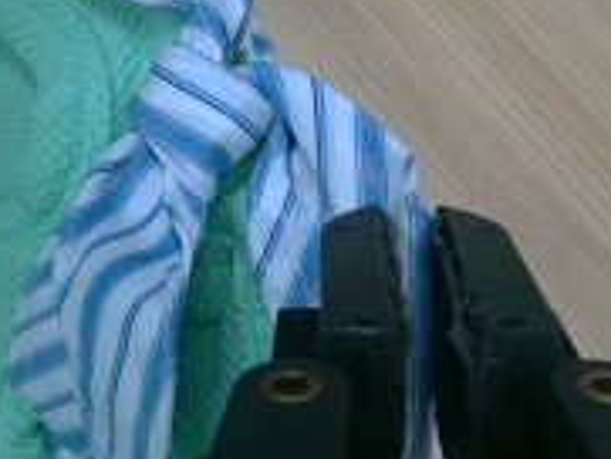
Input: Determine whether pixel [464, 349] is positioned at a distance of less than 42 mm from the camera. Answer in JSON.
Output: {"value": false}
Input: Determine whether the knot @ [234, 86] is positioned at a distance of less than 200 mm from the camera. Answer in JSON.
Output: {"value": true}
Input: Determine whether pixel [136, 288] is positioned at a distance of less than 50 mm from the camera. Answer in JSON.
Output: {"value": false}
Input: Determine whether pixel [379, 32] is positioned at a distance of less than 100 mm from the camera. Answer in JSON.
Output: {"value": false}
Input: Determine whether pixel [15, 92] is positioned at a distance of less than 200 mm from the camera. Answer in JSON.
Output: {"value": true}
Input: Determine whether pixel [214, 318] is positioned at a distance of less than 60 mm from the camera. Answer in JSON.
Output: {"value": false}
